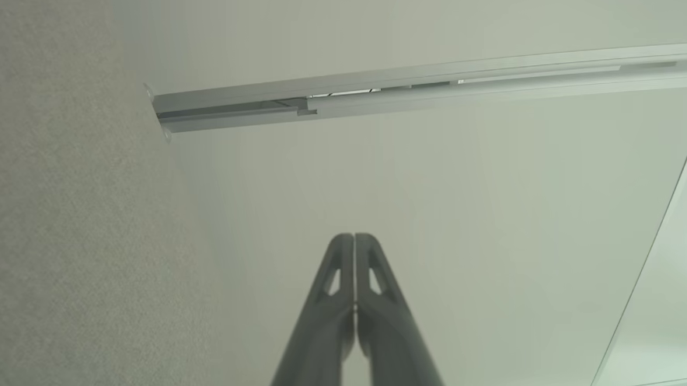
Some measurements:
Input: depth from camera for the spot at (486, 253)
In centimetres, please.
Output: About 70.9 centimetres
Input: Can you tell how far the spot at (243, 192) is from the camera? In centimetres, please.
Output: About 63.0 centimetres
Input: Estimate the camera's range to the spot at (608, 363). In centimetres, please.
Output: About 89.9 centimetres
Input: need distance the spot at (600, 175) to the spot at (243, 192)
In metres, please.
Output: About 0.566 metres
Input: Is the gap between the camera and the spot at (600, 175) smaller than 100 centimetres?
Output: Yes
